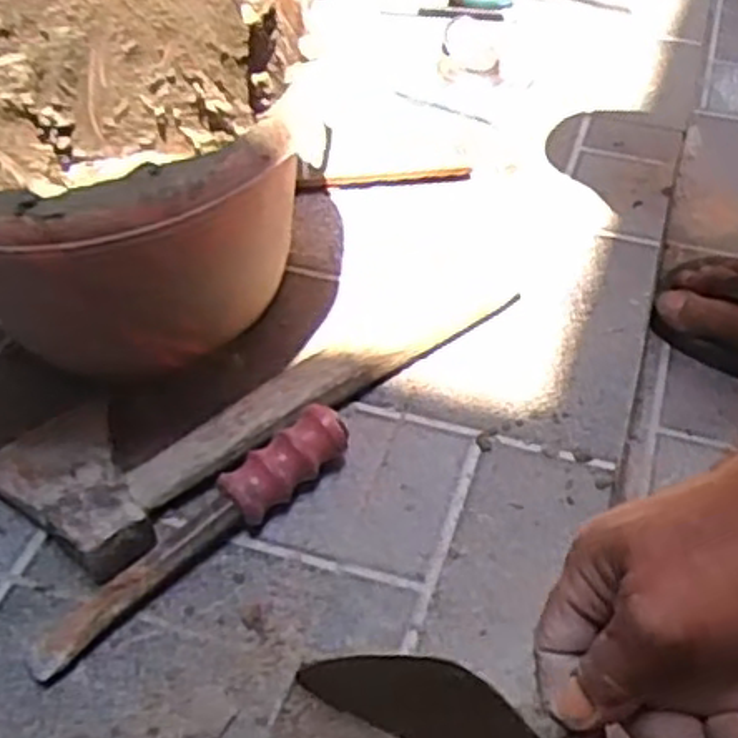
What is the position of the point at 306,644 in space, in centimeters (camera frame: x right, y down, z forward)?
(-2.8, 13.1, 48.4)

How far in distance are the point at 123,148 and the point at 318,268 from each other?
174 mm

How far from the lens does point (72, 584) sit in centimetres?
51.5

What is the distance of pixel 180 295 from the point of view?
572 millimetres

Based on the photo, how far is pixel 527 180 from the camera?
0.70 meters

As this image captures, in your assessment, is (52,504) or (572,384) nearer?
(52,504)

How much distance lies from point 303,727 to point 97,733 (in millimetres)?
91

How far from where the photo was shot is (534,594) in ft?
1.61

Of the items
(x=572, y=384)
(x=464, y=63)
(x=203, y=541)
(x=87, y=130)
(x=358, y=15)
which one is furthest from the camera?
(x=358, y=15)

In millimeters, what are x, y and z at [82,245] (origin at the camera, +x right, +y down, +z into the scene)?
(-123, -55, 423)

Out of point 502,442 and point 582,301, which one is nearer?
point 502,442

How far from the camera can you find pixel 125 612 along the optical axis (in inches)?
19.25

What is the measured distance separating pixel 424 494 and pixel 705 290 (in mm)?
294

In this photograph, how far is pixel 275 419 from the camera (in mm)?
545

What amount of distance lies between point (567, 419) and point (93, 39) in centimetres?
40.1

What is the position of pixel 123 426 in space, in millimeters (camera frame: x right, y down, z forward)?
(-136, 30, 559)

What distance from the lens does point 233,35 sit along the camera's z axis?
0.61 metres

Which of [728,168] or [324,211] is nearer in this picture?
[324,211]

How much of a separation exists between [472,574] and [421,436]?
0.09 metres

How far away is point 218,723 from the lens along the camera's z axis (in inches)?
18.16

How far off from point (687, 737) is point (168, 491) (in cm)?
28.9

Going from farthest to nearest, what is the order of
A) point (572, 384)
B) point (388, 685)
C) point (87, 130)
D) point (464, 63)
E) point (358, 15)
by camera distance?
point (358, 15)
point (464, 63)
point (87, 130)
point (572, 384)
point (388, 685)

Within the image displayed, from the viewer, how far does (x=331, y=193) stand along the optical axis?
0.70 m
